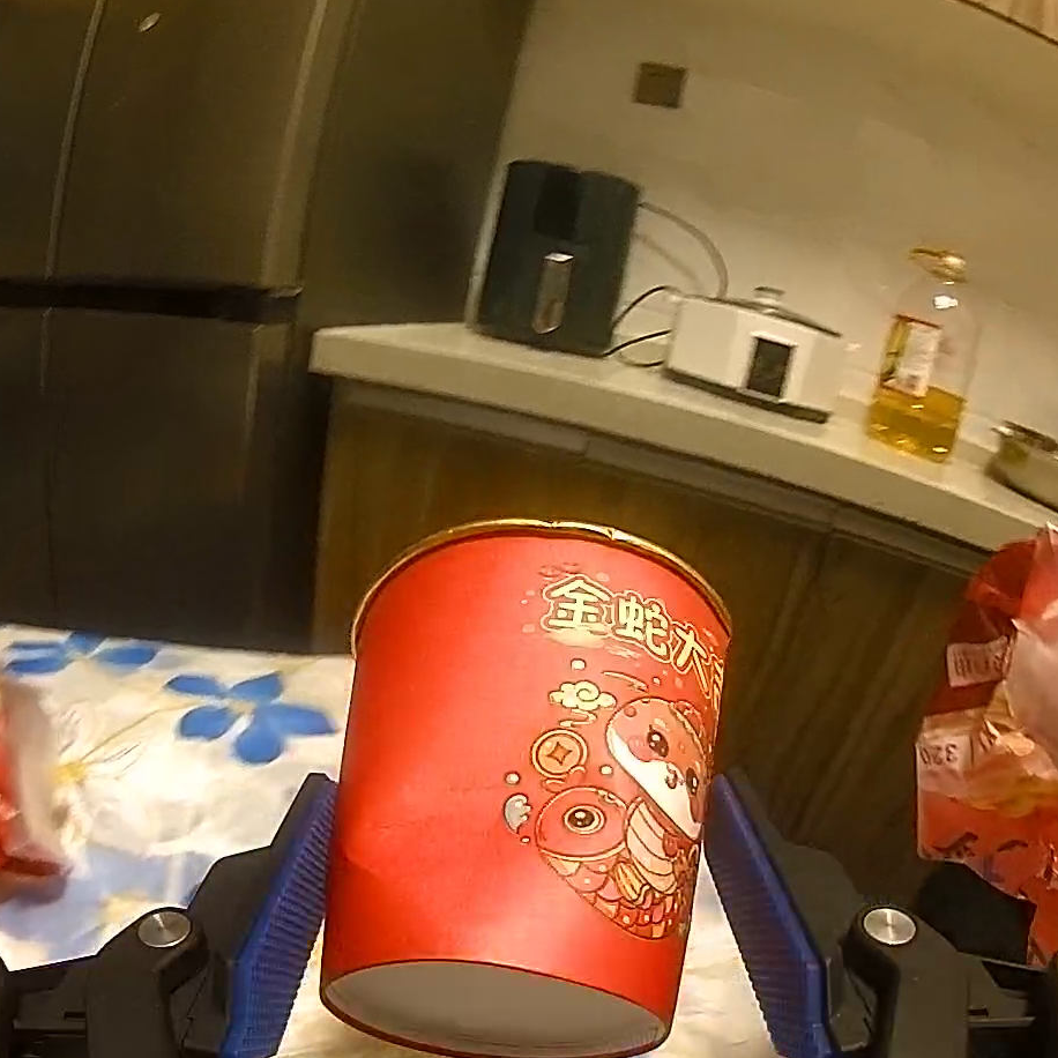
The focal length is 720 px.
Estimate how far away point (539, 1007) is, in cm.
8.6
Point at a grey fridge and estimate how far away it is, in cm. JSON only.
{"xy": [230, 111], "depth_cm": 57.7}
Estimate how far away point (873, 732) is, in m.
0.83
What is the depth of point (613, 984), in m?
0.08
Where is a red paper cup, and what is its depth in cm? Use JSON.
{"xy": [538, 669], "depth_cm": 10.9}
